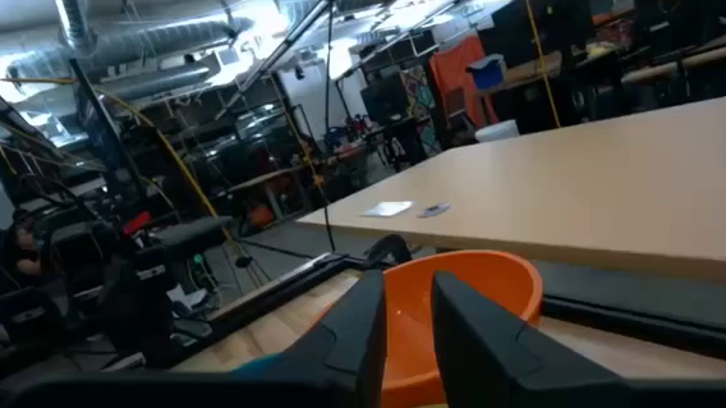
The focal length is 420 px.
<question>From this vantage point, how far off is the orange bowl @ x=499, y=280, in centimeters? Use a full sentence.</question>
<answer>From the lens, the orange bowl @ x=499, y=280 is about 39.8 centimeters away.</answer>
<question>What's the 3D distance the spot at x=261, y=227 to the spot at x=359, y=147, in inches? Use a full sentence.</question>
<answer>The distance separating the spot at x=261, y=227 and the spot at x=359, y=147 is roughly 54.7 inches.</answer>
